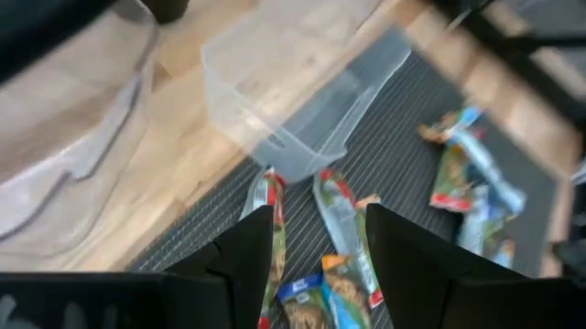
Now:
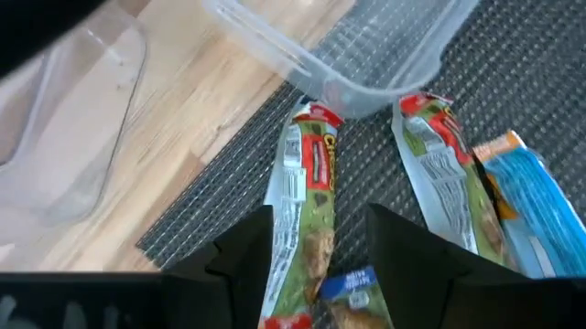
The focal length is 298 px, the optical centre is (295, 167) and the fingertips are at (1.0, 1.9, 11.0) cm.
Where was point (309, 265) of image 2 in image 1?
[271, 273]
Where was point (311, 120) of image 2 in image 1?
[272, 178]
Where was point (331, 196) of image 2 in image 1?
[283, 227]
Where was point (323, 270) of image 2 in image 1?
[280, 277]
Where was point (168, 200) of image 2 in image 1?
[155, 234]
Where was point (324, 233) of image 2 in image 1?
[279, 252]
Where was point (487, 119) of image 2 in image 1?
[360, 189]
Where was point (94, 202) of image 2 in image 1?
[82, 236]
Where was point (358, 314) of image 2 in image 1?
[303, 307]
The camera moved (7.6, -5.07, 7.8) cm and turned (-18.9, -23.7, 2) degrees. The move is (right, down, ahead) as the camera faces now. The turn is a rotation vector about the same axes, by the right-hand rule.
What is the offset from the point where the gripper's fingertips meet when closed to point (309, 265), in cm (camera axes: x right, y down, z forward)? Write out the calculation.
Match in image 1: (271, 273)
Lens distortion: small
Corrected for the turn = (271, 273) rotated by (18.9, 23.7, -2) degrees = (399, 171)
Parallax in y = 171 - 265 = -94 px
Pixels from centre = 171 - 167 = 4 px
Depth = (focal length * move down - pixels from centre * move ahead) / parallax = (298 * (-5.07) - 4 * 7.8) / (-94) = (-1510.86 - 31.2) / (-94) = -1542.06 / (-94) = 16.4 cm
Right of the camera = (x - centre x) * depth / focal length = (309 - 295) * 16.4 / 298 = 0.8 cm
Down from the camera = (y - centre y) * depth / focal length = (265 - 167) * 16.4 / 298 = 5.4 cm
From the fingertips = (right, down, depth) - fingertips = (0.8, 5.4, 16.4) - (1.0, 1.9, 11.0) = (-0.2, 3.5, 5.4) cm
Between the fingers? no
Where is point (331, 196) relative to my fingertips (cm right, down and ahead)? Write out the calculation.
Match in image 1: (283, 227)
Lens distortion: small
Corrected for the turn = (283, 227) rotated by (18.9, 23.7, -2) degrees = (413, 125)
Parallax in x = 413 - 331 = 82 px
Pixels from centre = 413 - 295 = 118 px
Depth = (focal length * move right - pixels from centre * move ahead) / parallax = (298 * 7.6 - 118 * 7.8) / 82 = (2264.8 - 920.4) / 82 = 1344.4 / 82 = 16.4 cm
Right of the camera = (x - centre x) * depth / focal length = (331 - 295) * 16.4 / 298 = 2.0 cm
Down from the camera = (y - centre y) * depth / focal length = (196 - 167) * 16.4 / 298 = 1.6 cm
From the fingertips = (right, down, depth) - fingertips = (2.0, 1.6, 16.4) - (1.0, 1.9, 11.0) = (1.0, -0.3, 5.4) cm
Between the fingers? no
